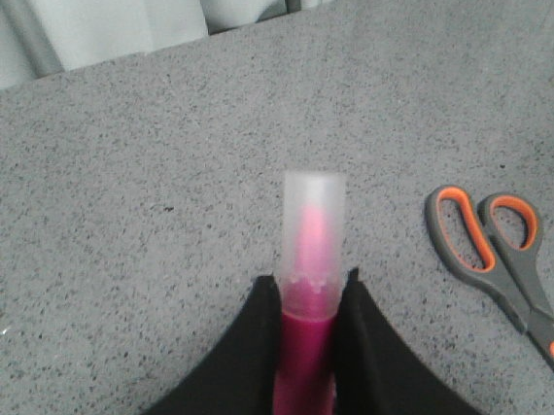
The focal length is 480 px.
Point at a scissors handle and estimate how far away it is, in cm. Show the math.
Pixel: (491, 278)
Edges: (454, 274), (496, 251)
Apparent size = sqrt((496 - 454)^2 + (274 - 251)^2) = 48 px
Actual size ≈ 3.2 cm
Depth = focal length * actual size / apparent size = 480 * 3.2 / 48 = 32.0 cm
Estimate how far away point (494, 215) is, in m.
0.335
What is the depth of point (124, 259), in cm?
28.3
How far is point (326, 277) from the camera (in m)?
0.103
